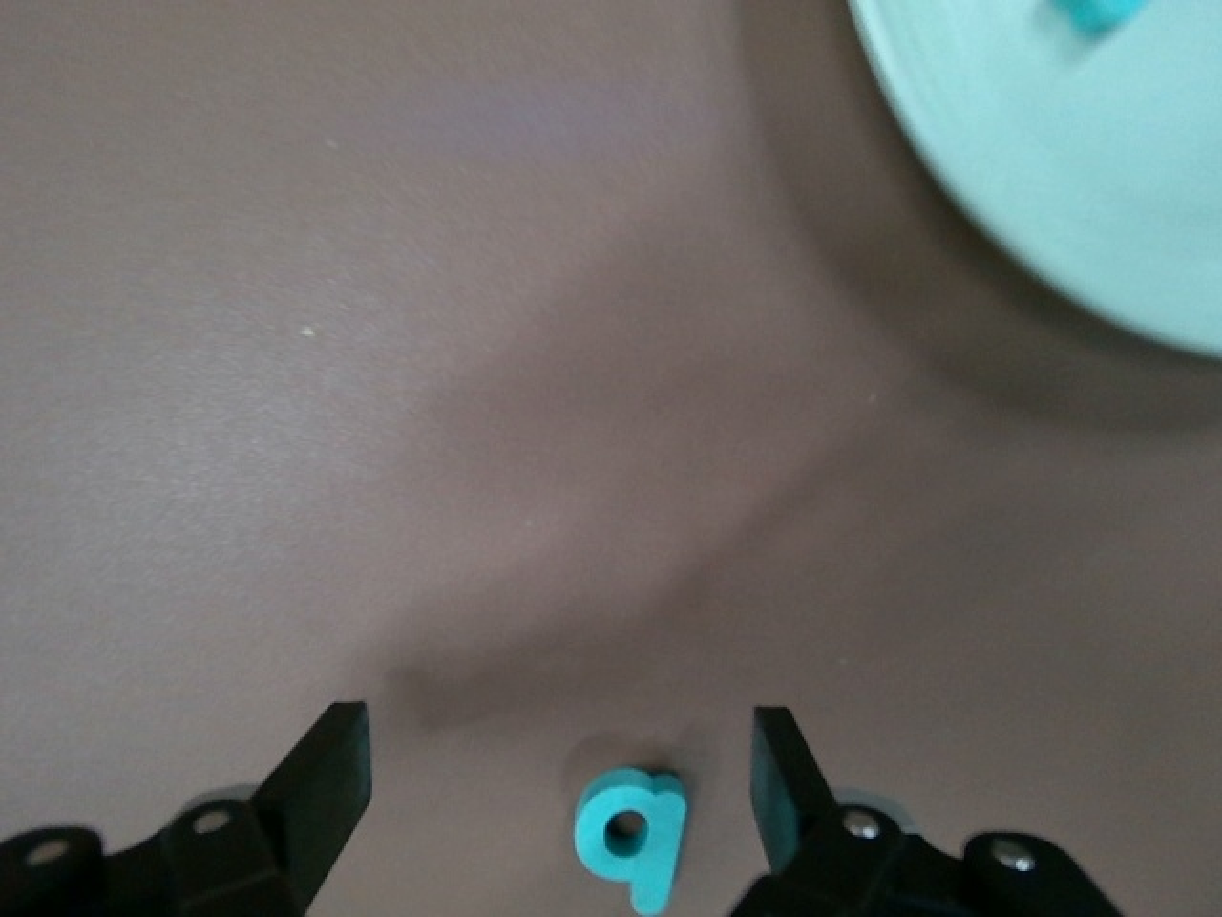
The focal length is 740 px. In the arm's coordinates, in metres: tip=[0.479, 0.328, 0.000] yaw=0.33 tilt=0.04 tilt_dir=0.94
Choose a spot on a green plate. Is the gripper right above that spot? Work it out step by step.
Green plate: at (1032, 172)
Spot straight below the gripper: (568, 714)
Gap right in the image ≈ 0.099 m
Gap up in the image ≈ 0.119 m
Image right, in the arm's axes = (cos(yaw), sin(yaw)) = (cos(0.33), sin(0.33)) = (0.946, 0.324)
Image up, in the arm's axes = (-sin(yaw), cos(yaw)) = (-0.324, 0.946)
Move = gap right * image right + gap up * image up = 0.099 * (0.946, 0.324) + 0.119 * (-0.324, 0.946) = (0.055, 0.145) m
Target = tip + move = (0.479, 0.328) + (0.055, 0.145) = (0.534, 0.473) m
Length of the move = sqrt(0.055^2 + 0.145^2) = 0.155 m
Lined up (within 0.02 m)? 0.155 >= 0.02, so no
